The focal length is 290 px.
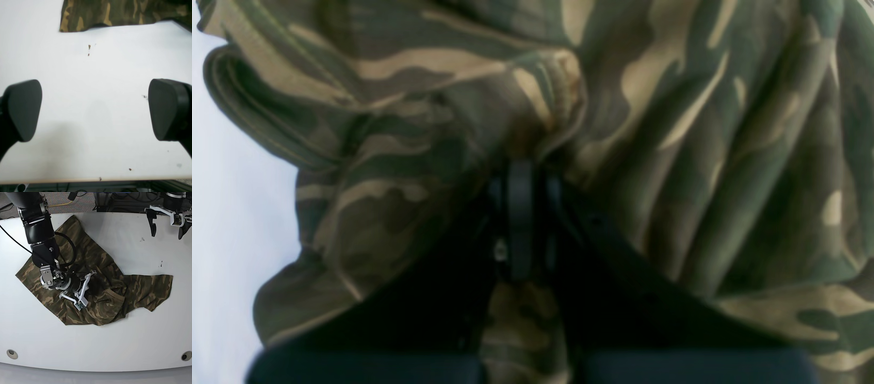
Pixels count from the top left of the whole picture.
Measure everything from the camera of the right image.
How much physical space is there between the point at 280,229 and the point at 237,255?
34mm

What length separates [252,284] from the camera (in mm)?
170

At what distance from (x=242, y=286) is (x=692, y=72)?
0.26 meters

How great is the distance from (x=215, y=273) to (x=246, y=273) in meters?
0.02

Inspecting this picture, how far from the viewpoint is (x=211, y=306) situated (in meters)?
0.17

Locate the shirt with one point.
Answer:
(671, 134)

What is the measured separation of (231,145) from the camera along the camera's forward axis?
0.18 metres

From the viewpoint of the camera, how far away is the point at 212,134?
0.18 m

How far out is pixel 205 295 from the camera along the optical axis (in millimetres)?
175

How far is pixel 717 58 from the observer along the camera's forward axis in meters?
0.12

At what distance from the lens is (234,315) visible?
17.1cm

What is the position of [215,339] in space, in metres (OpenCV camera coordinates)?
(-0.192, 0.088, 0.172)

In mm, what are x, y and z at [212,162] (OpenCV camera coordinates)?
(-205, -19, 183)

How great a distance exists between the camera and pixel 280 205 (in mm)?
171
